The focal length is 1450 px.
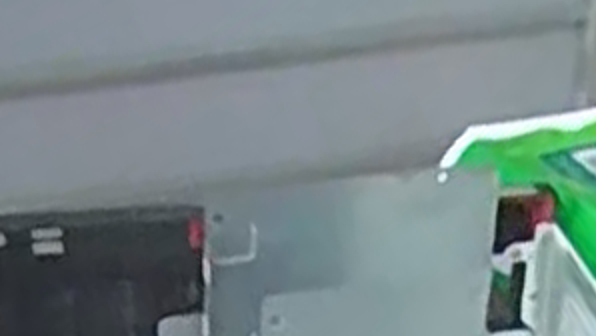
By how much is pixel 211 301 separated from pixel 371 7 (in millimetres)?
867

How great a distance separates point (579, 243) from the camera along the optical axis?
70.8 cm

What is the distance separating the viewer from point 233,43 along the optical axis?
1468mm

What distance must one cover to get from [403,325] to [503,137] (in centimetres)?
25.1

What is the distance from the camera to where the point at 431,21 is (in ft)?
5.015

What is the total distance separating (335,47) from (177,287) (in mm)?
842

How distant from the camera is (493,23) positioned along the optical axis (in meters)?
1.549

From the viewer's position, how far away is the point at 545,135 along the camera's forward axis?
84.7 cm

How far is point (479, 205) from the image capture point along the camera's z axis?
69.7 centimetres

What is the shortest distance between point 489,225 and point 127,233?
6.88 inches

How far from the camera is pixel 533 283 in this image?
2.422ft

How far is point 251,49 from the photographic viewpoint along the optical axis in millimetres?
1464

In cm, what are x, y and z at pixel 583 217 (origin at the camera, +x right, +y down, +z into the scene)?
(14.3, 2.5, 72.5)

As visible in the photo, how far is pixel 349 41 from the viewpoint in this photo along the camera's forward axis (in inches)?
59.45

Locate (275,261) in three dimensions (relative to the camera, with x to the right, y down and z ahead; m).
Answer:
(-0.011, 0.044, 0.684)

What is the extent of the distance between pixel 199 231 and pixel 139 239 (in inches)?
1.17

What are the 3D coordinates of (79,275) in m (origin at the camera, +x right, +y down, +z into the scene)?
(-0.106, 0.052, 0.698)
